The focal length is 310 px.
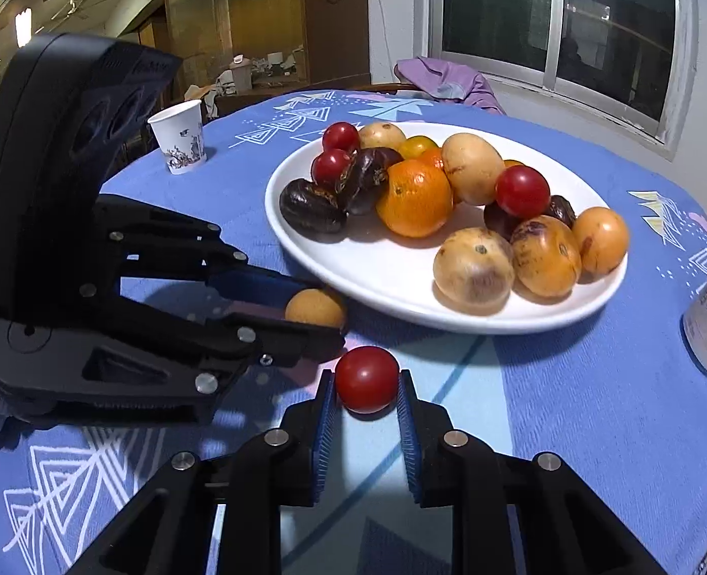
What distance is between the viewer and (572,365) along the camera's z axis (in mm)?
131

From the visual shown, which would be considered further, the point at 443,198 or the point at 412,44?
the point at 412,44

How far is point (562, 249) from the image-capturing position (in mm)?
131

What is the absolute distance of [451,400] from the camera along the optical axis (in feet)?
0.418

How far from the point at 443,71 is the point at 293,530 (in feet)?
3.871

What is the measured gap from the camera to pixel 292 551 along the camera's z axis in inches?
3.39

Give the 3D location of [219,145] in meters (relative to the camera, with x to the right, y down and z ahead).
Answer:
(-0.195, -0.207, 0.391)

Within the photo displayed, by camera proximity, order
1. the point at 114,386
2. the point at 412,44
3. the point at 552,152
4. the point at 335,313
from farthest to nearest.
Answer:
the point at 412,44, the point at 552,152, the point at 335,313, the point at 114,386

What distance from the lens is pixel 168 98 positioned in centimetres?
138.0

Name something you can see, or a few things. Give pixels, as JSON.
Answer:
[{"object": "boxy black housing", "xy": [62, 123]}]

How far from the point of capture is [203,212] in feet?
0.837

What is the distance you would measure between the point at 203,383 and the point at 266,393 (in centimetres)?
5.9

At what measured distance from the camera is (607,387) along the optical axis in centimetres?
11.9

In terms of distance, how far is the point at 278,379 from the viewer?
0.142 metres

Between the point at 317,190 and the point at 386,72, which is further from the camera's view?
the point at 386,72

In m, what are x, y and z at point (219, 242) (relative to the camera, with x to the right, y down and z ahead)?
(-0.068, -0.023, 0.146)

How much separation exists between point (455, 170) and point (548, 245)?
0.065 meters
